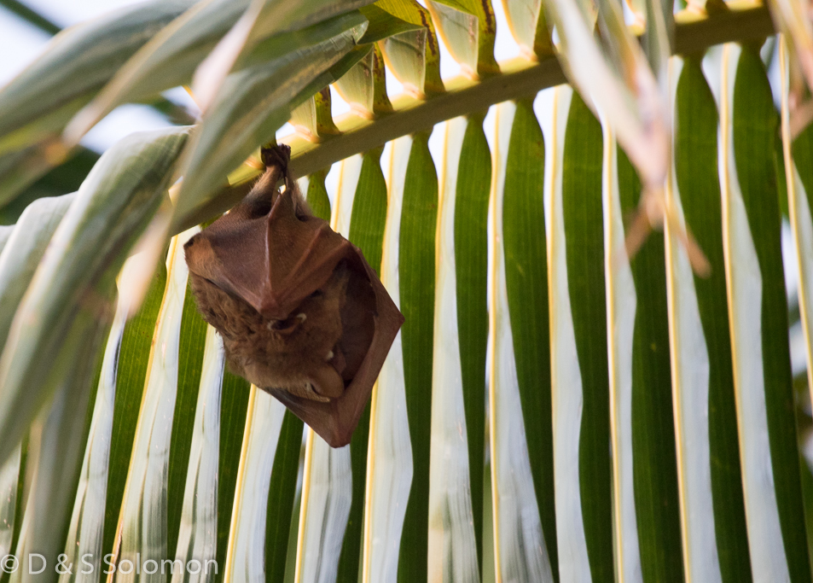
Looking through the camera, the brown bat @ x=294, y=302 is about 19.1 inches away.
